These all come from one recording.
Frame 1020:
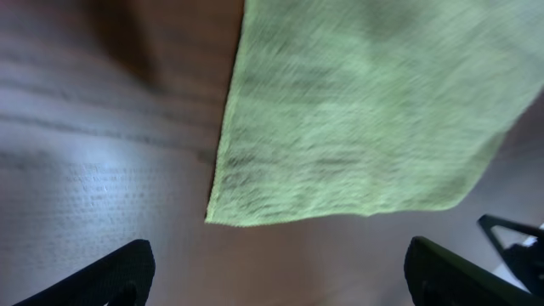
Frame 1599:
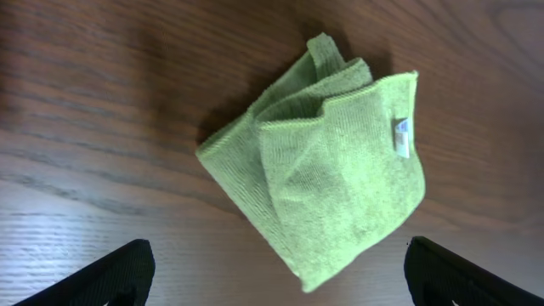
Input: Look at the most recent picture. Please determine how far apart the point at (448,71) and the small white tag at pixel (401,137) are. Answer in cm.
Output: 13.3 cm.
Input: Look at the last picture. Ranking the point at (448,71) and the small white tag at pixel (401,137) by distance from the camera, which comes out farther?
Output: The point at (448,71).
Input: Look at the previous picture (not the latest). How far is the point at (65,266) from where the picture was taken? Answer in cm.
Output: 15.2 cm.
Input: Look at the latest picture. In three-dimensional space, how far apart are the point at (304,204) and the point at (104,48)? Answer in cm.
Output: 15.4 cm.
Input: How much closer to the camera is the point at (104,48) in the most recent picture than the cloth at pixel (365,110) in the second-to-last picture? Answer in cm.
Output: 2.7 cm.
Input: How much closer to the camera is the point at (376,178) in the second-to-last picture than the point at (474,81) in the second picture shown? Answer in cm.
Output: 6.7 cm.
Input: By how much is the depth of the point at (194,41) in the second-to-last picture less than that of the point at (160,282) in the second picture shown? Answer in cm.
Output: 7.8 cm.
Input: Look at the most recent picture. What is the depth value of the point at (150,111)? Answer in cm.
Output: 17.2 cm.
